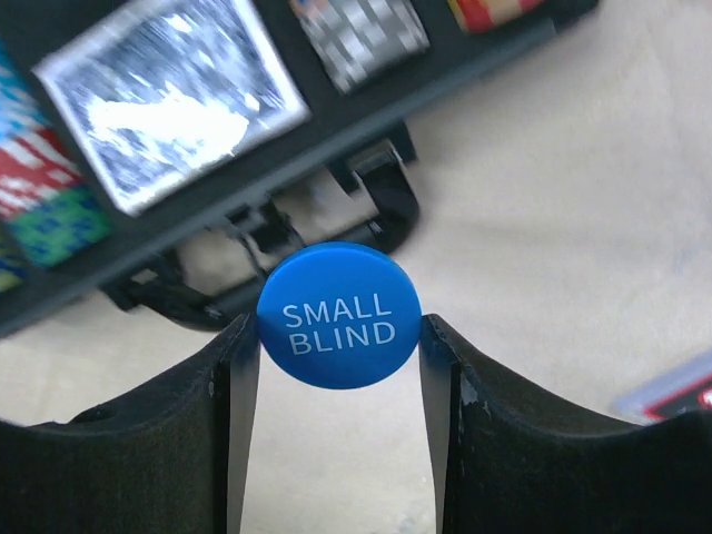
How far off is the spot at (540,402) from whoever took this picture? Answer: 8.2 centimetres
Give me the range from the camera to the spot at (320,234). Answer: 25.7 centimetres
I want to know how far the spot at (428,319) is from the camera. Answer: 13.8 centimetres
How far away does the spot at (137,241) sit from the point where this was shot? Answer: 21.1 centimetres
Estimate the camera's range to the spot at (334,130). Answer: 19.4 centimetres
